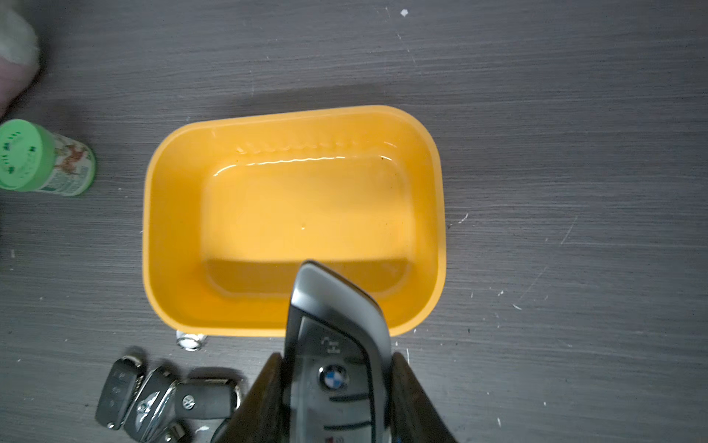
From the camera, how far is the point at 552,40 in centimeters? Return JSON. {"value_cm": 23.9}
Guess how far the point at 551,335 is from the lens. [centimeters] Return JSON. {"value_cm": 22.2}
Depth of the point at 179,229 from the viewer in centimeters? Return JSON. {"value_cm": 23.3}
